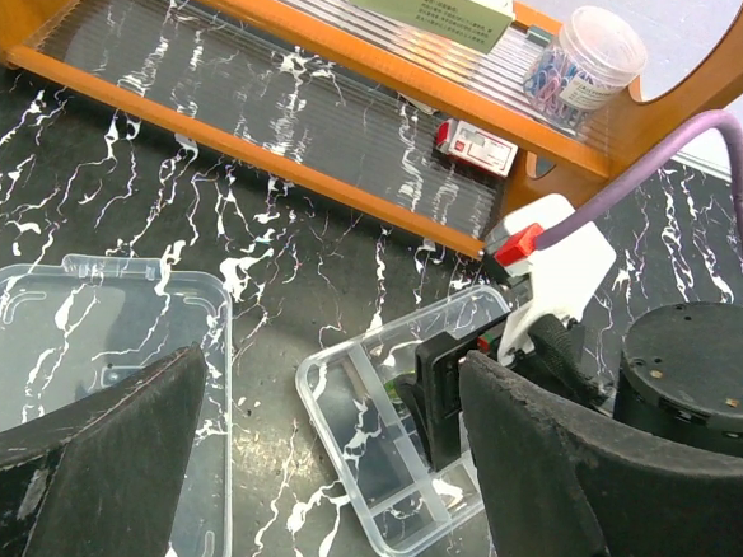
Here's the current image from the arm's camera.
[request] In which horizontal direction in the image should the gripper be moved to increase its clearance from the small red cap near 520,246?
A: left B: right
[reply] A
[request] Tell me if the green box near 476,22 is on the left or right side of the fingertips as seen in the image.
A: right B: left
[reply] A
[request] If the robot picked up the small red cap near 520,246 and carried it over to the green box near 476,22, would it move up or down in the image?
A: up B: down
[reply] A
[request] Does moving the green box near 476,22 to where the small red cap near 520,246 is mean moving it farther from the camera or closer to the camera?
A: closer B: farther
[reply] A
